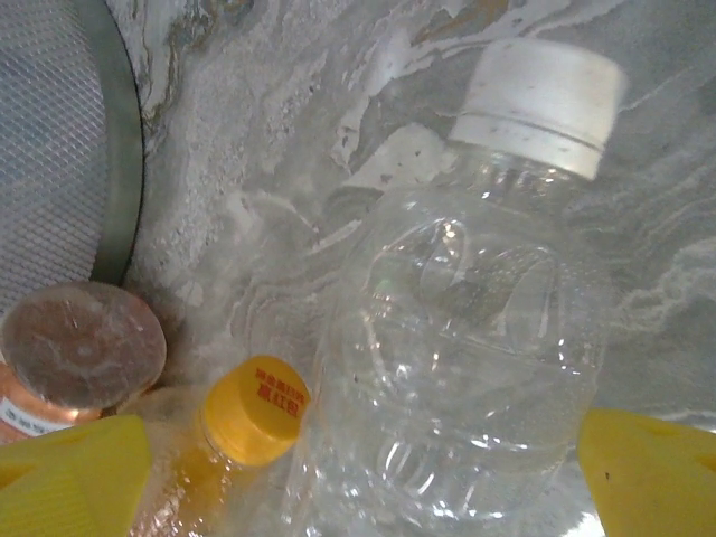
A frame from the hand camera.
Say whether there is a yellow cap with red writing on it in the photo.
Yes, there is a yellow cap with red writing on it.
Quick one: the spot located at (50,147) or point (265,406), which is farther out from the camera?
The spot located at (50,147)
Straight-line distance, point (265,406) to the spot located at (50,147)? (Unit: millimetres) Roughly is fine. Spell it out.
One hundred twenty-four millimetres
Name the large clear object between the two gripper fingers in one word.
Bottle
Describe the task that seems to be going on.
The gripper seems to be reaching to pick up a clear plastic bottle.
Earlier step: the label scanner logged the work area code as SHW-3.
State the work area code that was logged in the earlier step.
The work area code logged was SHW-3.
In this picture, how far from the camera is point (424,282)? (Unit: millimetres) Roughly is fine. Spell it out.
One hundred thirty-five millimetres
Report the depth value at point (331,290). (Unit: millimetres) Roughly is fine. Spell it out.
One hundred fifty-eight millimetres
